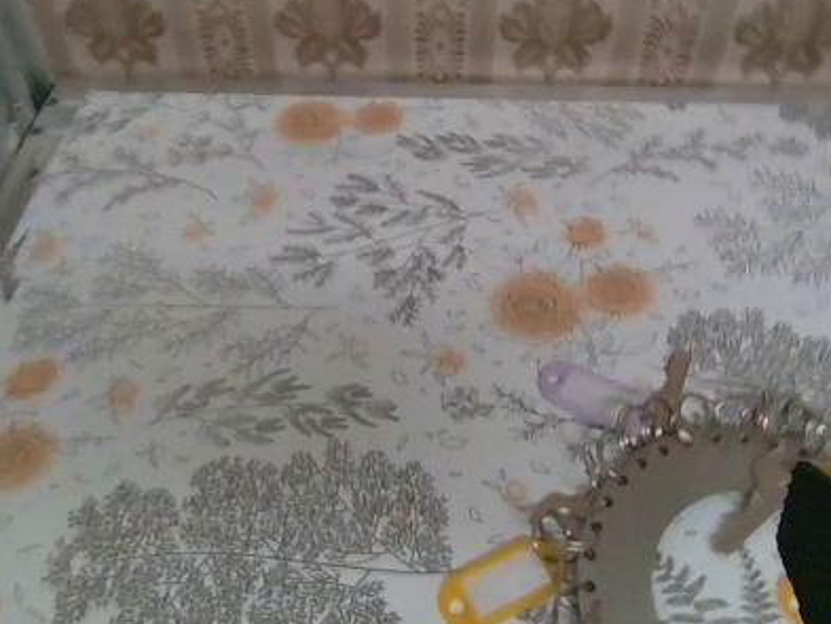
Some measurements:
Question: Where in the image do you see a yellow tag, and how far from the camera (in cm)?
Answer: (x=500, y=582), 30 cm

Question: Can you see a pale purple tag?
Answer: yes

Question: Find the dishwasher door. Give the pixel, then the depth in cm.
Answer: The camera can't see the dishwasher door from here.

